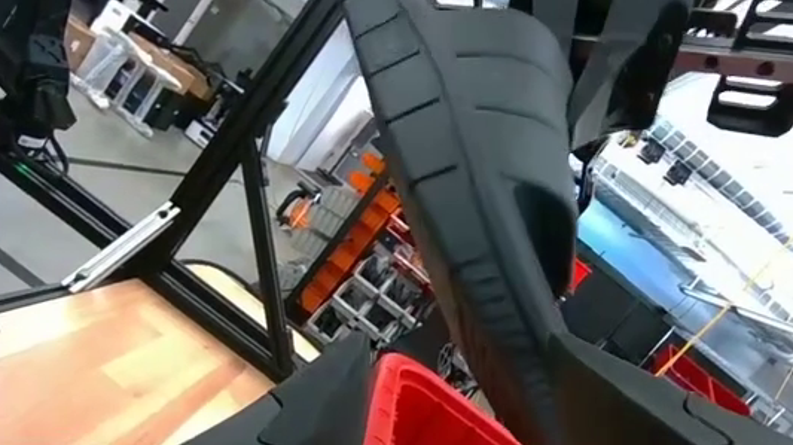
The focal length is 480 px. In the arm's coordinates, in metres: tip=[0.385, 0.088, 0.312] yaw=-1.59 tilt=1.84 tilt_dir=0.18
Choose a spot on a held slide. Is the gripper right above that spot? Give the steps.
Held slide: at (470, 192)
Where the gripper would land: (458, 349)
Gap right in the image ~ -0.018 m (measured parallel to the ground, though from here the point appears right of the landing spot)
Gap up in the image ~ 0.010 m
Image right, in the arm's axes = (cos(yaw), sin(yaw)) = (cos(-1.59), sin(-1.59)) = (-0.019, -1.000)
Image up, in the arm's axes = (-sin(yaw), cos(yaw)) = (1.000, -0.019)
Move = gap right * image right + gap up * image up = -0.018 * (-0.019, -1.000) + 0.010 * (1.000, -0.019) = (0.010, 0.018) m
Goal = tip + move = (0.385, 0.088) + (0.010, 0.018) = (0.395, 0.106) m
Distance to move = sqrt(0.010**2 + 0.018**2) = 0.021 m
Lined up (within 0.02 m)? 0.021 >= 0.02, so no
